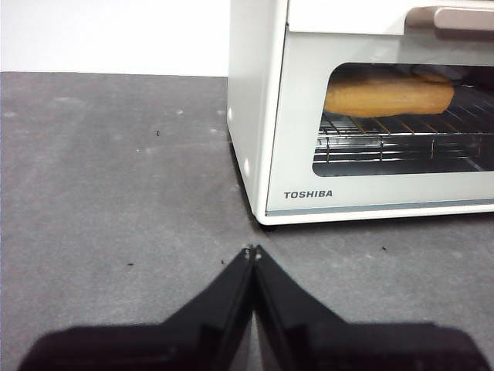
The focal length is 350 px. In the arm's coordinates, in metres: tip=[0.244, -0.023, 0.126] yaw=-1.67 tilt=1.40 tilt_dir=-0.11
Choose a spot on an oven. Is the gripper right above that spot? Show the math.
Oven: at (263, 117)
Spot straight below the gripper: below the picture
Error right in the picture ~ 0.005 m
Error up in the picture ~ 0.138 m
Picture right, in the arm's axes = (cos(yaw), sin(yaw)) = (cos(-1.67), sin(-1.67)) = (-0.099, -0.995)
Picture up, in the arm's axes = (-sin(yaw), cos(yaw)) = (0.995, -0.099)
Move = error right * picture right + error up * picture up = 0.005 * (-0.099, -0.995) + 0.138 * (0.995, -0.099) = (0.137, -0.019) m
Target = tip + move = (0.244, -0.023) + (0.137, -0.019) = (0.381, -0.042) m
Distance to move = sqrt(0.137**2 + (-0.019)**2) = 0.138 m
Lined up (within 0.02 m)? 0.138 >= 0.02, so no
